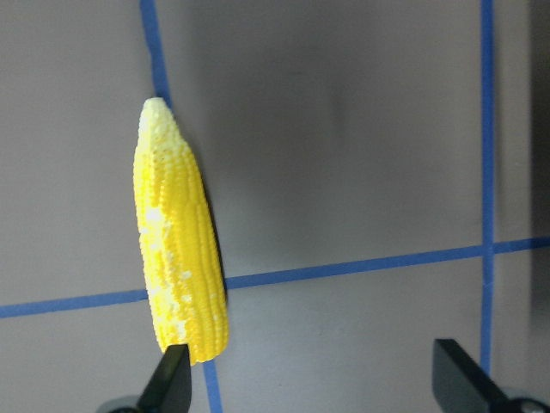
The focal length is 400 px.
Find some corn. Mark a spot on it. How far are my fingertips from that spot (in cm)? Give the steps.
Where the fingertips would meet: at (308, 351), depth ~ 16.0 cm
Corn: at (182, 270), depth ~ 25.9 cm
Forward = object depth - fingertip depth = 25.9 - 16.0 = 9.9 cm
Right of the fingertips ~ -7.4 cm
Down from the fingertips ~ -1.7 cm
Straight-line distance = sqrt(forward**2 + right**2 + down**2) = sqrt(9.9**2 + (-7.4)**2 + (-1.7)**2) = 12.5 cm
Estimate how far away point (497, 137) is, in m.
0.31
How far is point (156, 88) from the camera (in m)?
0.28
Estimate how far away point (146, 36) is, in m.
0.27
